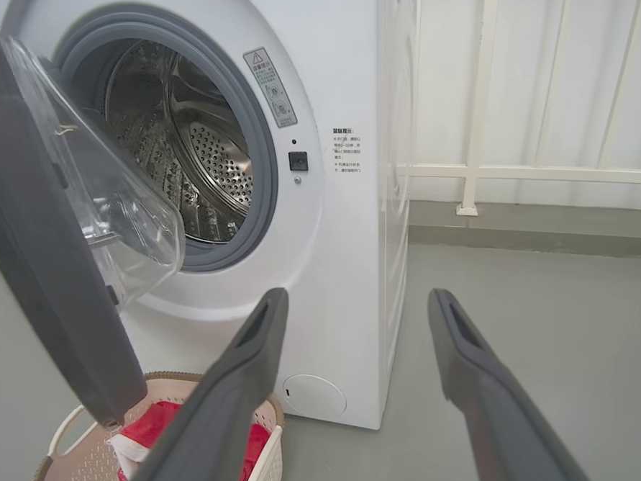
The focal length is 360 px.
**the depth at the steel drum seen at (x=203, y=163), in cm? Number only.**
90.7

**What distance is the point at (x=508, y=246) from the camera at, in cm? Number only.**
114.4

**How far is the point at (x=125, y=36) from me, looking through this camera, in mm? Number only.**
431

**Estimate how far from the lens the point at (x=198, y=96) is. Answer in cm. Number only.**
81.5

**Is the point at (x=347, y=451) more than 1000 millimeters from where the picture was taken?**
nope

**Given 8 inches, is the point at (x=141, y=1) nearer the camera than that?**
nope

